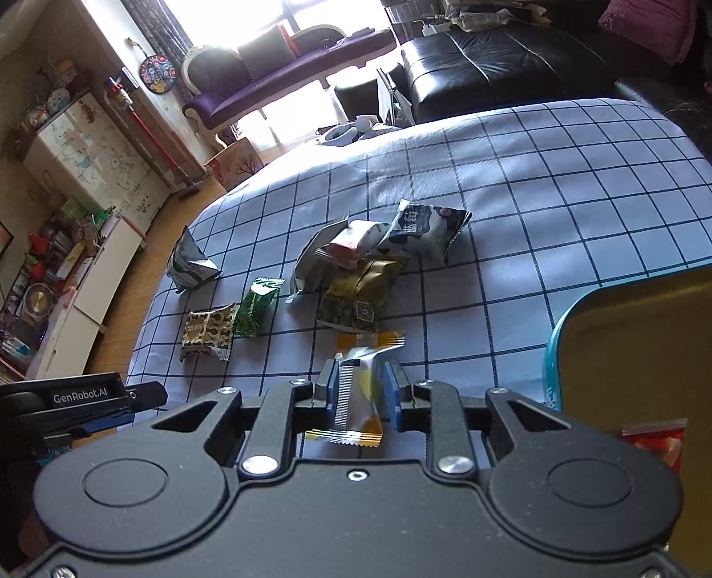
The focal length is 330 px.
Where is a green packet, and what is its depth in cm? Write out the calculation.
Pixel: (263, 291)
Opposite edges: (238, 337), (270, 278)
Span in the image = sqrt((270 - 238)^2 + (337 - 278)^2) = 67 px
True span: about 5.6 cm
Distance from the camera = focal length * true span / span in the image = 330 * 5.6 / 67 = 27.6 cm
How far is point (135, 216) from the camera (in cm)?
199.0
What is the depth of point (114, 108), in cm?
161.6
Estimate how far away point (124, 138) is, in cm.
188.0
